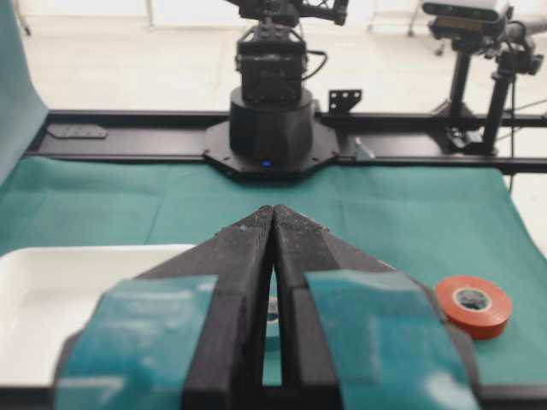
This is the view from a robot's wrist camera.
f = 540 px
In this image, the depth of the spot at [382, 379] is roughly 78mm.
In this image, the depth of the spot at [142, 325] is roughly 82mm.
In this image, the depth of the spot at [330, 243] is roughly 125mm.
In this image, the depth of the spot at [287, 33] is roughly 739mm.
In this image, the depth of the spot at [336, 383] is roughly 81mm.
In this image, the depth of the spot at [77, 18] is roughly 4807mm.
